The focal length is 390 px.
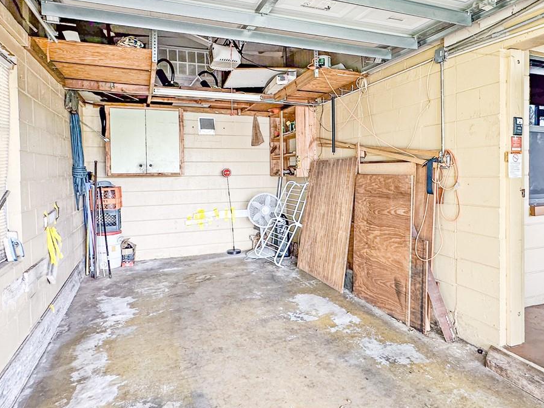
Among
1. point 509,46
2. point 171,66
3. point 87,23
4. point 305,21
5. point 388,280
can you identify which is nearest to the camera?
point 509,46

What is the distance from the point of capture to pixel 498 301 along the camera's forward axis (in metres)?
2.61

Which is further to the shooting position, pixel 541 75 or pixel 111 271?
pixel 111 271

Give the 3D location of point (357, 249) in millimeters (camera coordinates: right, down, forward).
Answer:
(927, 470, 4054)

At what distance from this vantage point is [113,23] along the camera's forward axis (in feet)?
10.00

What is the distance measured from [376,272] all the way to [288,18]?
7.89ft

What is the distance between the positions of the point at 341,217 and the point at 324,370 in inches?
78.3

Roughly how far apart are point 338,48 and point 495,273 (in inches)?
96.1

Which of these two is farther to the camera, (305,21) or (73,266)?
(73,266)

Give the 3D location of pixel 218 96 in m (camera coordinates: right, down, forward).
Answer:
(-0.65, -1.39, 5.07)

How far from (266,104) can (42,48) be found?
3174 millimetres

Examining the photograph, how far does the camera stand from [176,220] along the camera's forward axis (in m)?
6.34

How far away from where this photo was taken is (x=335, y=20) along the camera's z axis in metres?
2.94

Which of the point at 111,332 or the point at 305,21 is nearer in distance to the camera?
the point at 305,21

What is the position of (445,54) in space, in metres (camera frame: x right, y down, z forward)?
(1.43, -1.23, 2.95)

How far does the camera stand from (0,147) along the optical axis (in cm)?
271

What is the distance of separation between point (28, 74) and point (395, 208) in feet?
10.4

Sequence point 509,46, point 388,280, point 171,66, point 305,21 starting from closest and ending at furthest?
point 509,46, point 305,21, point 388,280, point 171,66

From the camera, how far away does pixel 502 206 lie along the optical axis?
252 centimetres

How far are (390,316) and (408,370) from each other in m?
0.93

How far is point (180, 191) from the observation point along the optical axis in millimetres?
6309

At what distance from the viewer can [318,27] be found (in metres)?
2.98

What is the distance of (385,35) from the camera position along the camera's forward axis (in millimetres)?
3185
